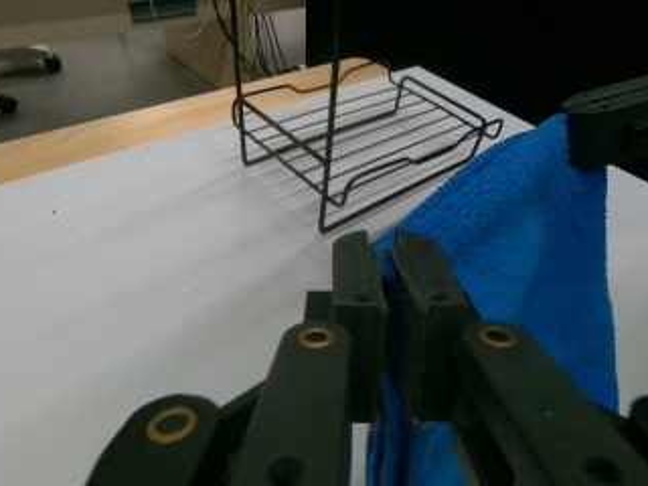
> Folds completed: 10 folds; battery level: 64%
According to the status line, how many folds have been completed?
10 folds
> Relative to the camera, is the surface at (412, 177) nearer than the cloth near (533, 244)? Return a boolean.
False
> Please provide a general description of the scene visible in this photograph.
A dark gripper in the foreground holds a piece of blue fabric above a white surface, while another dark gripper at the right holds the fabric's upper corner. A dark wire rack stands farther back on the surface, near a wooden edge. Beyond it, a grey floor, some cables and a black area are visible.
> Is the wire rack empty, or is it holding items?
It is empty.
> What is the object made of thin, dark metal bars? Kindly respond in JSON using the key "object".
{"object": "wire rack"}
